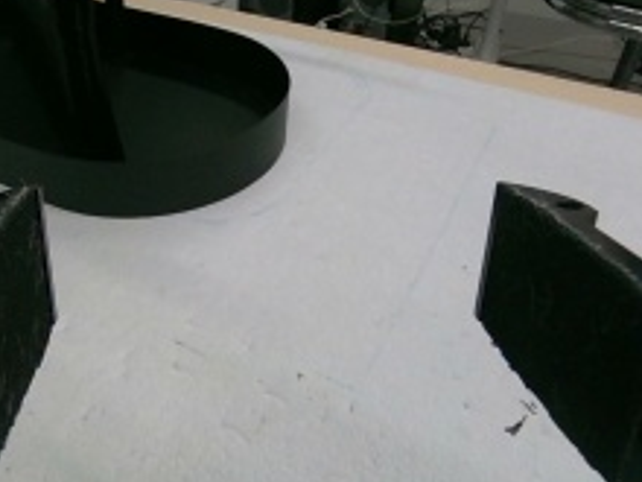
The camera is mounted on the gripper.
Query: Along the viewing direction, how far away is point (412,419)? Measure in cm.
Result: 21.1 cm.
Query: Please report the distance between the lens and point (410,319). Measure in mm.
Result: 246 mm.
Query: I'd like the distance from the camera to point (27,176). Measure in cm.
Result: 27.5 cm.
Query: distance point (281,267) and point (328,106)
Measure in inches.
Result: 5.6 in.
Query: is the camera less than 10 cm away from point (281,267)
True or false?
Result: False.
